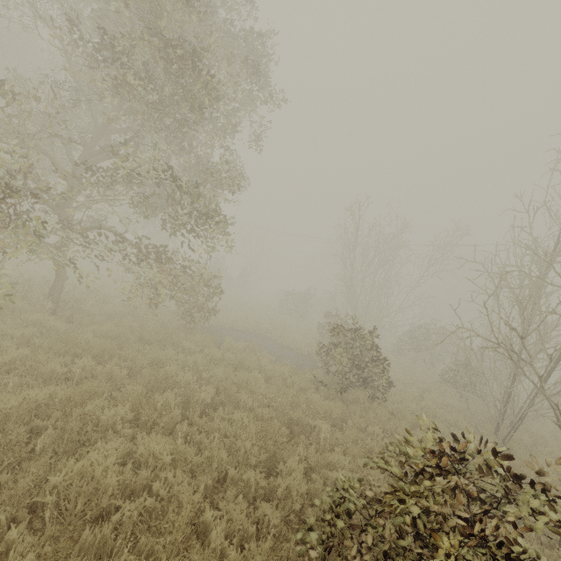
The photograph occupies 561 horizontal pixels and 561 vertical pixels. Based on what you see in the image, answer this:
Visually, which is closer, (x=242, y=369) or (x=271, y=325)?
(x=242, y=369)

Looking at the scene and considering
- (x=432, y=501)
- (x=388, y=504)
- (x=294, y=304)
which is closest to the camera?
(x=432, y=501)

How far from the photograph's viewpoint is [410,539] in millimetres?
2646

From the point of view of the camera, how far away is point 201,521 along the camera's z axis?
358 centimetres

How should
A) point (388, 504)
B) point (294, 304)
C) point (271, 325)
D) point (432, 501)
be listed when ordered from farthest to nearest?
point (294, 304) > point (271, 325) > point (388, 504) > point (432, 501)

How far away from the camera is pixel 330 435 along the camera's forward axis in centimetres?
682

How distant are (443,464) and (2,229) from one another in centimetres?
845

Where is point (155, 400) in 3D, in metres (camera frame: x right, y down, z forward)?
(-2.42, 2.32, 5.43)

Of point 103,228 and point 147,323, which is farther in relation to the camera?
point 147,323

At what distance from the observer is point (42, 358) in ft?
18.4

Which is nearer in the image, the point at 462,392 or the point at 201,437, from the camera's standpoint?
the point at 201,437

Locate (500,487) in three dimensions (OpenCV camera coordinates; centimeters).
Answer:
(211, 200, 270)

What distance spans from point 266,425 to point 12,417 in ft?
13.6

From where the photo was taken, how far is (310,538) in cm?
325

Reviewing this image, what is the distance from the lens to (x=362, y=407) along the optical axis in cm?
852

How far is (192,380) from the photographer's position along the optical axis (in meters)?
6.84

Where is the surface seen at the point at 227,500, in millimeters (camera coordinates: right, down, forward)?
(-773, 3214, 4090)

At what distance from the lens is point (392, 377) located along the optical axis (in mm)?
14664

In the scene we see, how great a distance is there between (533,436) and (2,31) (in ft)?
113

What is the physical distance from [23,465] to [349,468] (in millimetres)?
5072

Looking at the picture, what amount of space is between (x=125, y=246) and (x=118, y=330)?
2550mm

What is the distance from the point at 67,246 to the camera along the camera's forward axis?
10.2 metres

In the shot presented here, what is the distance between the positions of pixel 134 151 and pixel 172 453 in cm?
661
